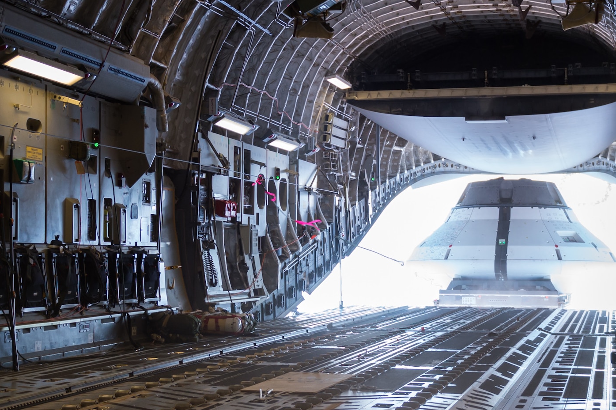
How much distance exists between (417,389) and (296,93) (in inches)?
478

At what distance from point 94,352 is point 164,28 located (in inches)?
220

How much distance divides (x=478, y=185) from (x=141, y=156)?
18.2 m

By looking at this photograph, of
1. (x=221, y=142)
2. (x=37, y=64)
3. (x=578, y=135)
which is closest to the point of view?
(x=37, y=64)

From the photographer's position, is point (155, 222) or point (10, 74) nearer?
point (10, 74)

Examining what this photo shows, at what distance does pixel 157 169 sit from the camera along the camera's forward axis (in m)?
12.5

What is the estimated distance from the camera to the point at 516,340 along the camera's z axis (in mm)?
11069

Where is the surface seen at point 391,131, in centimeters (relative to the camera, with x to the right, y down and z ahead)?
(282, -247, 2355)

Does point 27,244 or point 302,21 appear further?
point 302,21

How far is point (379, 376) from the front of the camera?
309 inches

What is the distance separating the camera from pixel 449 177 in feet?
109

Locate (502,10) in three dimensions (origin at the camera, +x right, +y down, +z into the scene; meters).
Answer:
(5.15, -5.15, 18.46)

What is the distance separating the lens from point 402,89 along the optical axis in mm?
20091

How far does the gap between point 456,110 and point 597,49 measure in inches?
175

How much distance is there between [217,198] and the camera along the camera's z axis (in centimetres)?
1406

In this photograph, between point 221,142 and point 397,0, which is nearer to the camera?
point 221,142

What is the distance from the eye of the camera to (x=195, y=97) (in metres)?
13.5

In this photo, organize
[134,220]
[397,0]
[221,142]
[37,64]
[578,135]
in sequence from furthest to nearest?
[578,135] > [397,0] > [221,142] > [134,220] > [37,64]

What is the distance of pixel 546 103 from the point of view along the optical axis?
63.2 ft

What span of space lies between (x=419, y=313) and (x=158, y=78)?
319 inches

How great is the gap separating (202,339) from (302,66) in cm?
872

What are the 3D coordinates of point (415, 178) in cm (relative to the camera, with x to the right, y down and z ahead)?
(472, -115, 3057)

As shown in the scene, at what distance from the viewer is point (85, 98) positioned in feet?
35.5
